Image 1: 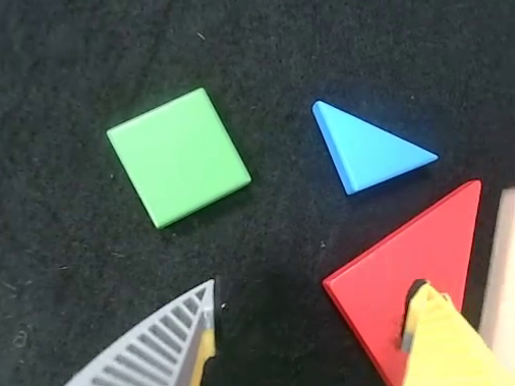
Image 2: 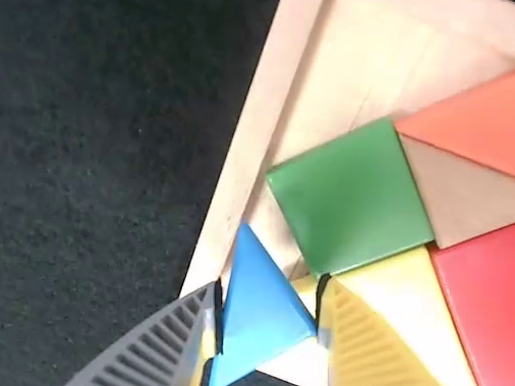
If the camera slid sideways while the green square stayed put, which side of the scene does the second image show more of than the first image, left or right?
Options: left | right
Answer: left
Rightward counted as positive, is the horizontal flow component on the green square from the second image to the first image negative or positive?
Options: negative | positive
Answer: negative
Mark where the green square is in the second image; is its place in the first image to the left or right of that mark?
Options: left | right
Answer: left
